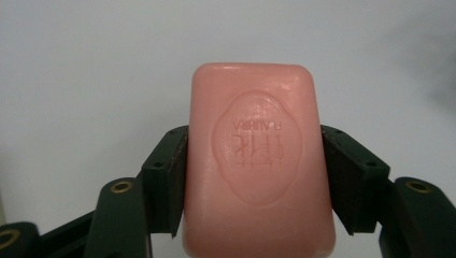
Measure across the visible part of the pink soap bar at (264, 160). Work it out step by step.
Actual size: about 4.9 cm
Edge pixels: (188, 160), (324, 160)
Size in pixels = 324 - 188 = 136 px
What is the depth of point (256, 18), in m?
0.255
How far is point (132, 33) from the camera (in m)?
0.233
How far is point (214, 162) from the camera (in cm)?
8.0
